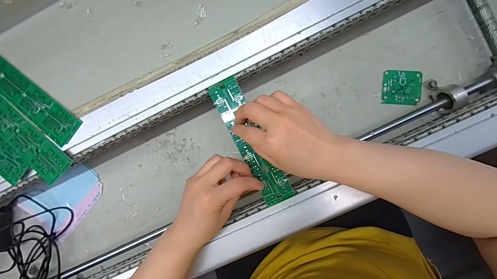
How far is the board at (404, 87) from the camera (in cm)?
40.6
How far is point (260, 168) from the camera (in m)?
0.321
